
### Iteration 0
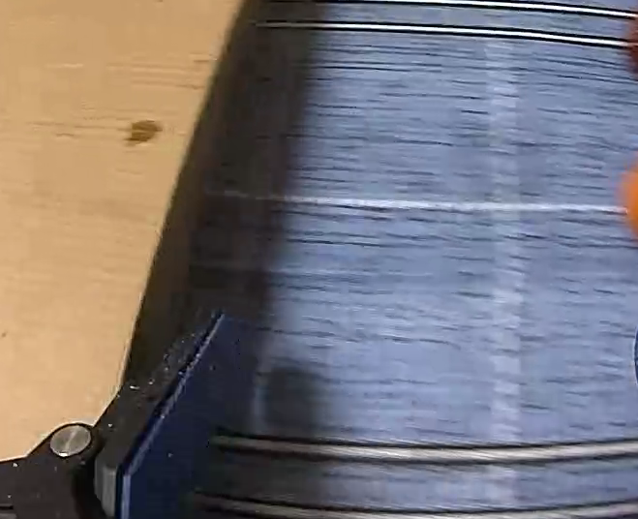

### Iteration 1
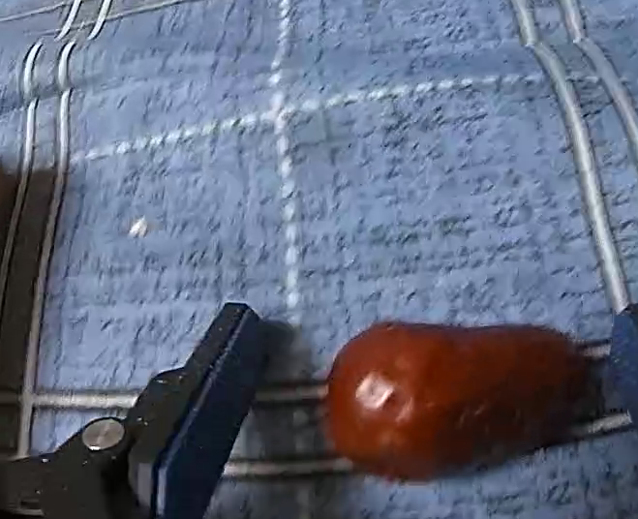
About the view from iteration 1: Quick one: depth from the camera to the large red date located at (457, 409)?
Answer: 96 millimetres
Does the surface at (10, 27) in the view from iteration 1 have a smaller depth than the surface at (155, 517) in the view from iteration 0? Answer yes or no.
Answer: No
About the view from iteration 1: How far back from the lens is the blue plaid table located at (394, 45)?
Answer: 158 millimetres
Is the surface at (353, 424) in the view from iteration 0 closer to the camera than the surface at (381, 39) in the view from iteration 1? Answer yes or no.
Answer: Yes
